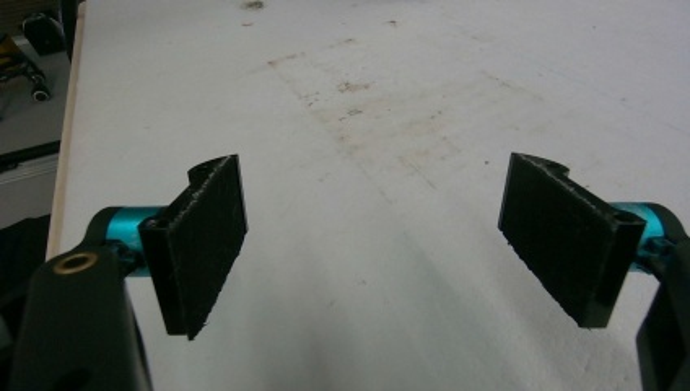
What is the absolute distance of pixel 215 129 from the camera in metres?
0.215

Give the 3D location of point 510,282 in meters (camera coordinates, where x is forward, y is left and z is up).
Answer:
(0.130, -0.061, -0.032)

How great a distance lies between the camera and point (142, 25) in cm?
35.8

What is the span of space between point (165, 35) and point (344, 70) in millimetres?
197

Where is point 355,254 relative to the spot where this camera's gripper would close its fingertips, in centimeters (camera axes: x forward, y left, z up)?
(3.2, 0.4, -1.8)

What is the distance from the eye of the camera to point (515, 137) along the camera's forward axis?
0.619ft

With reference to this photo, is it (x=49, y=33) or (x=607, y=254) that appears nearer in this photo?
(x=607, y=254)

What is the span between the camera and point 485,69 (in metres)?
0.243

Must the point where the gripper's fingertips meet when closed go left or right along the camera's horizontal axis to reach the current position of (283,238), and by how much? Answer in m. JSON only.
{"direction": "left", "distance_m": 0.035}

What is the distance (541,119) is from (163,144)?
0.218 meters

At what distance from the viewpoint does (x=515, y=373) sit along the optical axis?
0.109m

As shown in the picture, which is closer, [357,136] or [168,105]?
[357,136]

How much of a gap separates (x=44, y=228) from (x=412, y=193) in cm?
35.5

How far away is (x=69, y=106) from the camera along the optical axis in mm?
249

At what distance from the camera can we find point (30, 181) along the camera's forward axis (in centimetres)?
120.8

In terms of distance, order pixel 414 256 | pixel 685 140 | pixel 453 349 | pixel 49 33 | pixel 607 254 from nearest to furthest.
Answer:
pixel 607 254 → pixel 453 349 → pixel 414 256 → pixel 685 140 → pixel 49 33

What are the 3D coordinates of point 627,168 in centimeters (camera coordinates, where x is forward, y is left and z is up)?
(16.7, -13.4, 1.3)

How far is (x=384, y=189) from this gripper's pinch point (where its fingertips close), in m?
0.058

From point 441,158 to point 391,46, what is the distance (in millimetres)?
140

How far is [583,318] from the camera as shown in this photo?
0.244ft

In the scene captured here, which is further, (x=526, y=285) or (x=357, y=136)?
(x=357, y=136)

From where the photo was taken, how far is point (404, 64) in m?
0.256

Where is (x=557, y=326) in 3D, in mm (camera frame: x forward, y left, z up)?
(118, -71, -44)

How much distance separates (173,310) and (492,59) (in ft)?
0.851

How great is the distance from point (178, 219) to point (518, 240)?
0.289 feet

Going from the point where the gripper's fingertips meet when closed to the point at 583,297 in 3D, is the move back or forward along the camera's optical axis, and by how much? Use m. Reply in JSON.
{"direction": "back", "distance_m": 0.037}

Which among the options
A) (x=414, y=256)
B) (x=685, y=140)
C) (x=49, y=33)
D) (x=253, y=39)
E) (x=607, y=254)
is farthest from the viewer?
(x=49, y=33)
